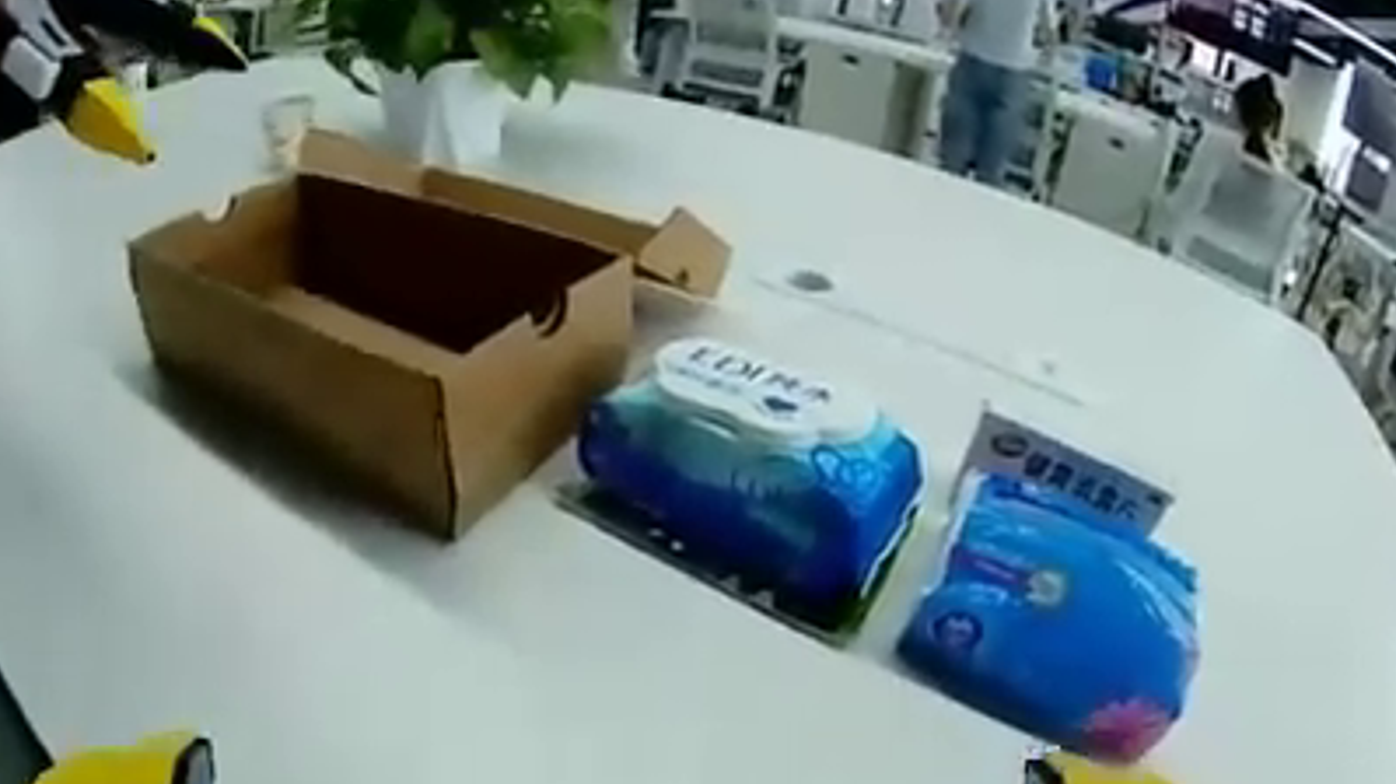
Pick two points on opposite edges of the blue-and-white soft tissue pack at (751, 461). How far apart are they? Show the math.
Real size ≈ 10.0 cm
Edges: (698, 562), (801, 371)
Size in the image = √((801 - 698)² + (562 - 371)²) = 217 px
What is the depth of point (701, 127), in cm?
104.3
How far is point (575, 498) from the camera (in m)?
0.358
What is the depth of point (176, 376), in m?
0.425
